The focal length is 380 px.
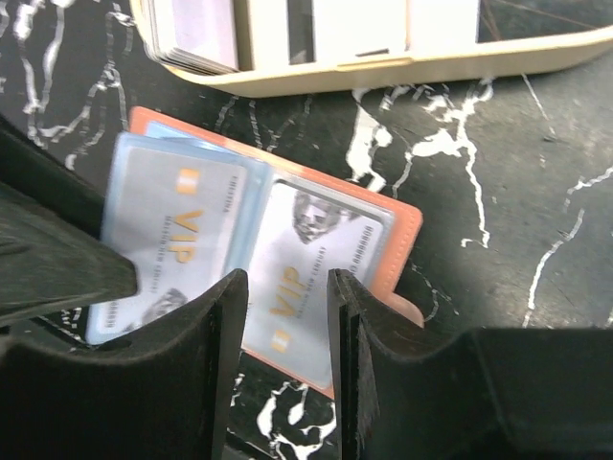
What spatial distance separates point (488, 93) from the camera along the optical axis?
149 mm

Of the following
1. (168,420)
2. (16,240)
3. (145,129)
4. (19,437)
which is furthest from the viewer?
(145,129)

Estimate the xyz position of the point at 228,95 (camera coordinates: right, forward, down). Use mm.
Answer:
(-39, 186, -69)

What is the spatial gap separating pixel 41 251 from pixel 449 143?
0.154 metres

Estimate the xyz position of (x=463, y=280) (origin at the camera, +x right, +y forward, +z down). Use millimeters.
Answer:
(68, 164, 20)

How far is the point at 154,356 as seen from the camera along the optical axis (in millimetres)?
62

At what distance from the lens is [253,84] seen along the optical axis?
0.475ft

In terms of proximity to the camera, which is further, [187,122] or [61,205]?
[187,122]

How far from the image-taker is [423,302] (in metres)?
0.171

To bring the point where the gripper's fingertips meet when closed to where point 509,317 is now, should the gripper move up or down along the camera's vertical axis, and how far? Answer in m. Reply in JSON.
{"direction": "down", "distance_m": 0.019}

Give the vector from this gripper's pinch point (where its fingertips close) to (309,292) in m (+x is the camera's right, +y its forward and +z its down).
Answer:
(0.009, 0.029, 0.011)

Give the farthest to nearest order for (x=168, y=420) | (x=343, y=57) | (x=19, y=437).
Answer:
(x=343, y=57), (x=168, y=420), (x=19, y=437)

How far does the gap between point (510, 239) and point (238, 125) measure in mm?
135

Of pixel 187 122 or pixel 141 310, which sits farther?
pixel 187 122

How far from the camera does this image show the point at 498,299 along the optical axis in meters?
0.161

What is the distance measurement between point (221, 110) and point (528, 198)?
14.6 cm

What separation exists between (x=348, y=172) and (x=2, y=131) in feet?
0.445

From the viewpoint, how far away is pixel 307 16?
0.148 meters

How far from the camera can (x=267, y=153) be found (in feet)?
0.600

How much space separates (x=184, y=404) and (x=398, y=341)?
1.69 inches

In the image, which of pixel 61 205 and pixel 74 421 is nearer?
pixel 74 421

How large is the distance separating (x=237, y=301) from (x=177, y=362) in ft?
0.205

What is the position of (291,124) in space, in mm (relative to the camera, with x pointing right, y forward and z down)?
(-7, 178, -52)

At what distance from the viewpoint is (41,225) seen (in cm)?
11.4

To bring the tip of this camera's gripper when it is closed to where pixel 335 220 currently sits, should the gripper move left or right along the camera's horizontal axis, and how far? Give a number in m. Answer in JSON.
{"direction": "right", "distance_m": 0.021}

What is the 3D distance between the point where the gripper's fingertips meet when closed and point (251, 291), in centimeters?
4.5

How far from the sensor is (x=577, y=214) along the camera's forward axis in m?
0.146
